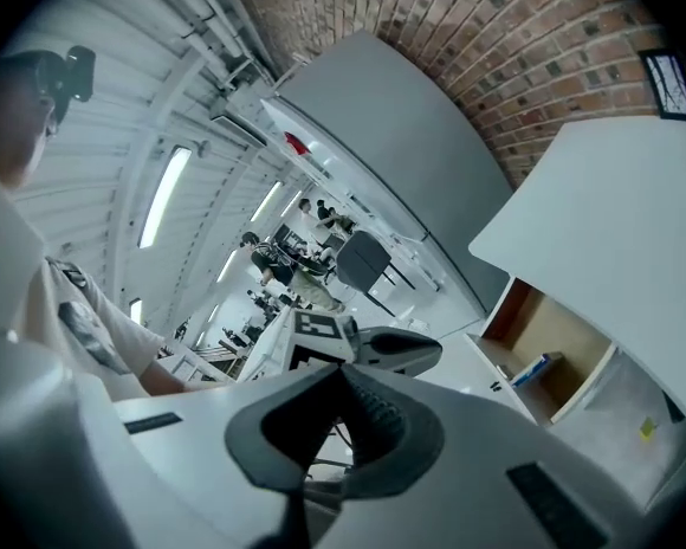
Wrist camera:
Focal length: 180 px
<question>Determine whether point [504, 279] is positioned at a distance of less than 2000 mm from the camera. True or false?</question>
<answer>true</answer>
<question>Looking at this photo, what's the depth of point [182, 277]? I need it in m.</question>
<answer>3.211 m</answer>
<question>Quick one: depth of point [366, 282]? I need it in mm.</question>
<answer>1437 mm</answer>
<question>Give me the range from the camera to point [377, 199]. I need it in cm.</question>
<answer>79.2 cm</answer>
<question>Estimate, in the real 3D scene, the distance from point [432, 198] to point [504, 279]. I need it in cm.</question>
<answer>65.9 cm</answer>
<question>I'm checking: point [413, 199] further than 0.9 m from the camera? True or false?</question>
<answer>false</answer>
